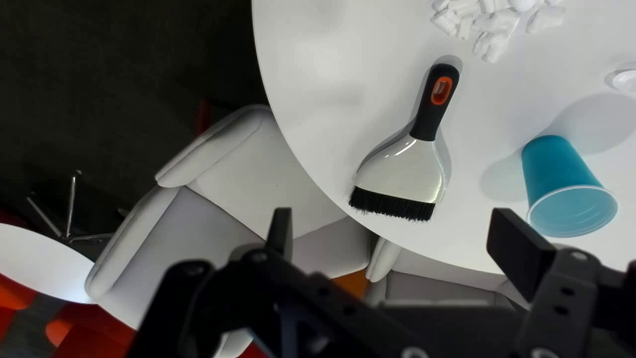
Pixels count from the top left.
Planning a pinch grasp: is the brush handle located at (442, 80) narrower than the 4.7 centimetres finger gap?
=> Yes.
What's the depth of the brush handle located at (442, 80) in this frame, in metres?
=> 0.448
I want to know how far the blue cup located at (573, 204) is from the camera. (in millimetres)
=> 448
